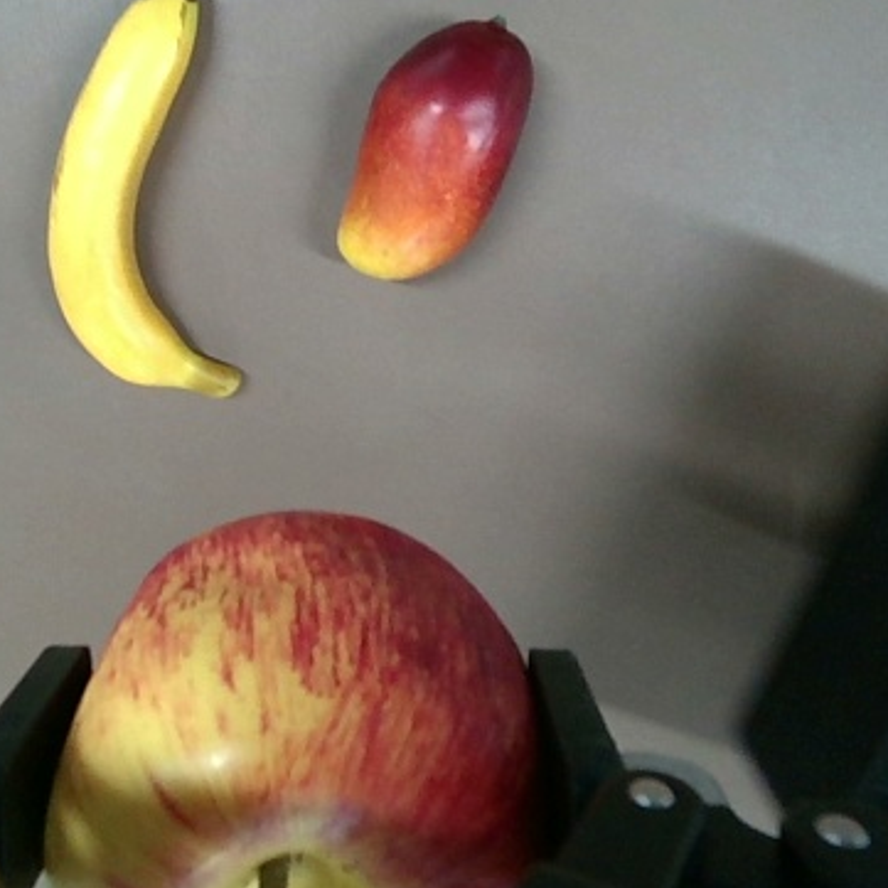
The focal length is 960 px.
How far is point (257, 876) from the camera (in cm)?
11.6
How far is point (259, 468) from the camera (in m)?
0.495
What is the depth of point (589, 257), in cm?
46.7
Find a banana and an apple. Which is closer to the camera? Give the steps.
Banana: at (116, 321), depth ≈ 44.3 cm
Apple: at (301, 751), depth ≈ 11.2 cm
Comparison: 11.2 < 44.3
Closer: apple
